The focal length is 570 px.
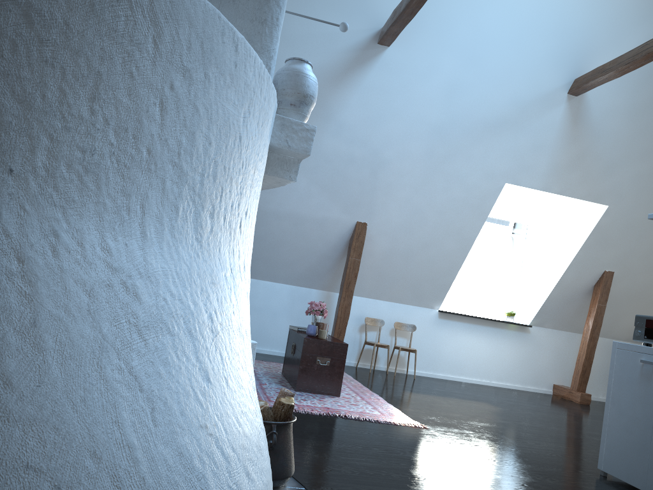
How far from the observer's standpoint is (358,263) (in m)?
7.11

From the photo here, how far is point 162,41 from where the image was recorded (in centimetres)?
129

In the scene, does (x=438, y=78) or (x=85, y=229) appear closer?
(x=85, y=229)

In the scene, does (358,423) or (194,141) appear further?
(358,423)

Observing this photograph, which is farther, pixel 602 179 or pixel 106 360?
pixel 602 179

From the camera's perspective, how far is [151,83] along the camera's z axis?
1278 mm

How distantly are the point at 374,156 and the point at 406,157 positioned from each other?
373mm

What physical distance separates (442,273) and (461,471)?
441 centimetres

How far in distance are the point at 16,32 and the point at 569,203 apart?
7304 mm

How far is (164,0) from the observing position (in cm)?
128

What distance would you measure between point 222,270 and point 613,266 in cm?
746

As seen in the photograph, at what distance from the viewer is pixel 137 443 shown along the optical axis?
3.23 ft

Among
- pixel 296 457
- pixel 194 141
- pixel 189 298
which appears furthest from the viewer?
pixel 296 457

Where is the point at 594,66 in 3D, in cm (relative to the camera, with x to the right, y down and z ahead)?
(284, -190, 600)

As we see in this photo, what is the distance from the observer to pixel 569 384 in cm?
845

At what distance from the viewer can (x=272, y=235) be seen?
23.3 ft

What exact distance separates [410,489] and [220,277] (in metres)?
1.93

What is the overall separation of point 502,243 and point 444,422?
1004cm

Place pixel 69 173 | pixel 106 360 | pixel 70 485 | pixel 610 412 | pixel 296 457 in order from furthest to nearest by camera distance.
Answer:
pixel 610 412 → pixel 296 457 → pixel 69 173 → pixel 106 360 → pixel 70 485

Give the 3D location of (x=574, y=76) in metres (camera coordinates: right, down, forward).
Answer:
(2.65, -1.81, 6.06)

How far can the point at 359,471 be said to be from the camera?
3058mm

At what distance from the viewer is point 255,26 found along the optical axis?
7.35ft

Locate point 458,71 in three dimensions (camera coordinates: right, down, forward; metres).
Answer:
(1.39, -1.83, 5.96)
